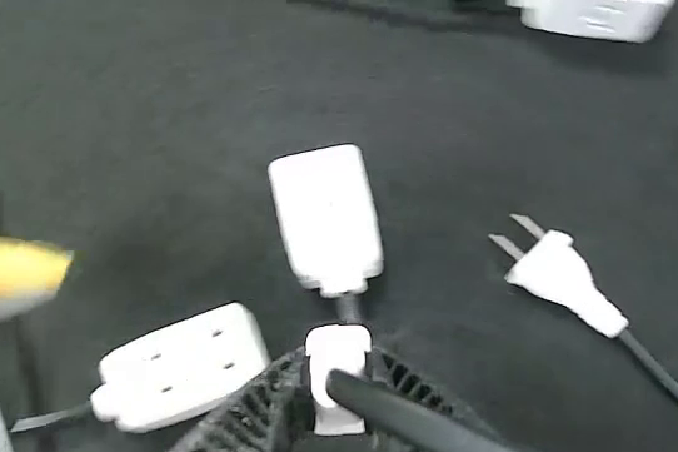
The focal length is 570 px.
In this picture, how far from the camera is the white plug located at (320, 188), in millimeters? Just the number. 213
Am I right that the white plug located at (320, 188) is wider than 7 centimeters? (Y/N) N
